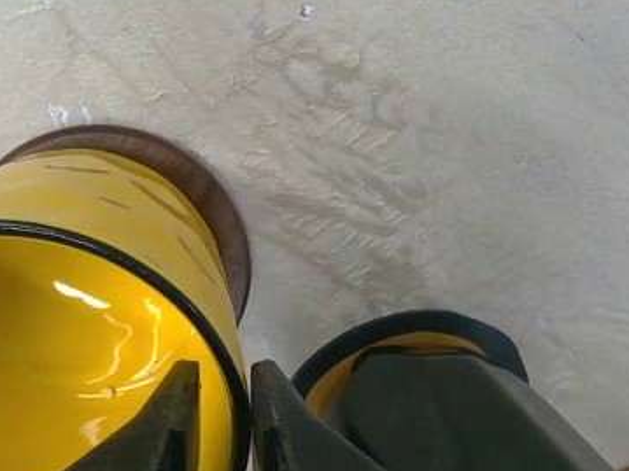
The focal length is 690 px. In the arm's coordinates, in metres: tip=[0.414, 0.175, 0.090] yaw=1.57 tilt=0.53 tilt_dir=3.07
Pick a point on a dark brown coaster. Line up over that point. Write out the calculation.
Dark brown coaster: pixel (139, 146)
Spot straight below the gripper: (217, 273)
Error right in the image ≈ -0.022 m
Error up in the image ≈ 0.039 m
Image right, in the arm's axes = (cos(yaw), sin(yaw)) = (cos(1.57), sin(1.57)) = (0.001, 1.000)
Image up, in the arm's axes = (-sin(yaw), cos(yaw)) = (-1.000, 0.001)
Move = error right × image right + error up × image up = -0.022 × (0.001, 1.000) + 0.039 × (-1.000, 0.001) = (-0.039, -0.022) m
Target = tip + move = (0.414, 0.175) + (-0.039, -0.022) = (0.375, 0.153) m
Length of the move = √((-0.039)² + (-0.022)²) = 0.045 m
Lined up before moving (within 0.02 m)? 0.045 ≥ 0.02, so no
